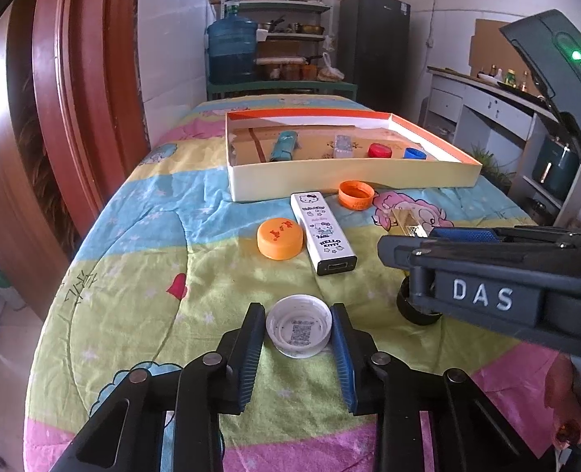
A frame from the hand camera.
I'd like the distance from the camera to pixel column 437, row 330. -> That's 4.5 in.
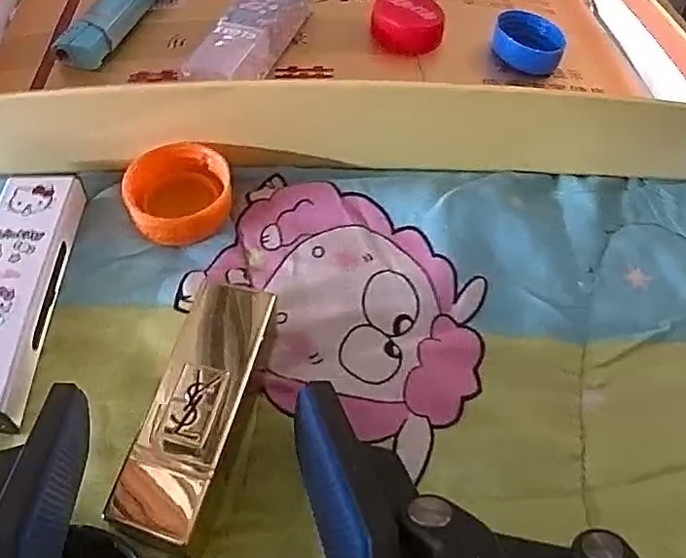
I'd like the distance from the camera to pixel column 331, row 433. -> That's 4.1 in.
